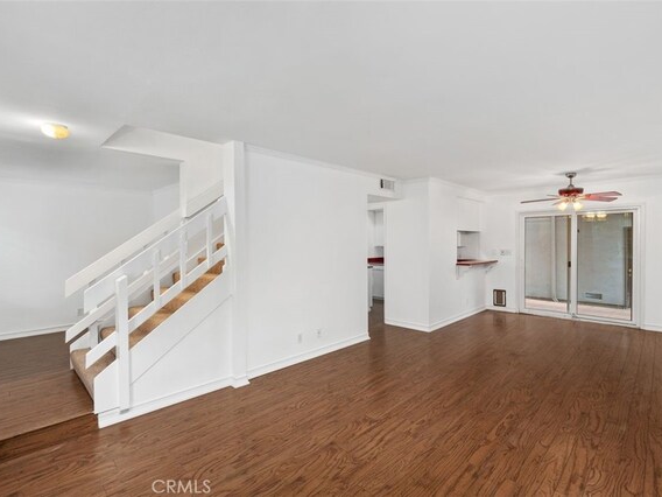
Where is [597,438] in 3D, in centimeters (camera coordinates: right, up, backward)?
(203, -144, -268)

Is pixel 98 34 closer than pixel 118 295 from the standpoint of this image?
Yes

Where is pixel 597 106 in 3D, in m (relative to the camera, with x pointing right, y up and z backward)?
(2.10, 1.12, -2.77)

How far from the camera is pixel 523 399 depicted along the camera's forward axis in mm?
3356

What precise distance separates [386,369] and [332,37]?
11.4ft

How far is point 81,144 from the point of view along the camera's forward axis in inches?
152

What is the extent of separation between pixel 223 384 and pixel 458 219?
16.3 feet

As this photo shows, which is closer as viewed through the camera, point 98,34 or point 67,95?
point 98,34

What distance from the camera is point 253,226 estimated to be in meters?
3.98

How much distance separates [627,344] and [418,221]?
3451 millimetres

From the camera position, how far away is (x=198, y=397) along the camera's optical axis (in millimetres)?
3500

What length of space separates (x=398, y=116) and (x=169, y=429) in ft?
10.5

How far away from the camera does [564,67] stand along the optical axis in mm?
2151

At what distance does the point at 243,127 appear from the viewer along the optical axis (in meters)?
3.32

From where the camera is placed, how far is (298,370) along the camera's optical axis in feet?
13.7

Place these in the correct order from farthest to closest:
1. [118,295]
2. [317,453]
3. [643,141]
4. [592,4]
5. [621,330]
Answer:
[621,330], [643,141], [118,295], [317,453], [592,4]

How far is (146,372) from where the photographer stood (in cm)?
321

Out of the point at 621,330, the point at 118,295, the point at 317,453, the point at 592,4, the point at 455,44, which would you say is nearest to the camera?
the point at 592,4

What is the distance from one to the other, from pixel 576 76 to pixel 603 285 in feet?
18.3

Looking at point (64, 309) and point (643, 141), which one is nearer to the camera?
point (643, 141)

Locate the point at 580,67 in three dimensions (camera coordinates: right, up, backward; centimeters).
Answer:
(153, 111, -215)

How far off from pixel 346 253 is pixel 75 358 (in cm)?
335

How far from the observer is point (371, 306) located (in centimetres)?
810
